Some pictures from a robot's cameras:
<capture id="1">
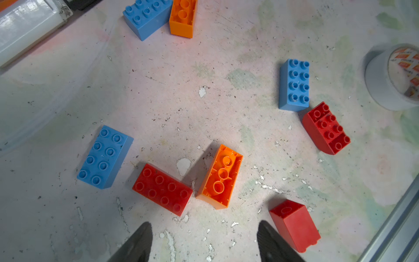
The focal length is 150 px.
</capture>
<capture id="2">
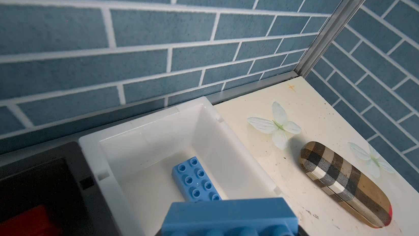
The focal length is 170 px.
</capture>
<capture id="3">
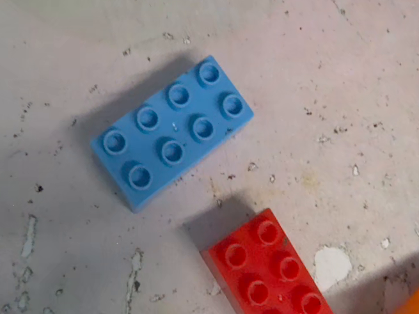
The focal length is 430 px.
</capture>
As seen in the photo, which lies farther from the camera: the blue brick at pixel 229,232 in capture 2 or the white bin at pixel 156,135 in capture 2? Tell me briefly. The white bin, it's more distant.
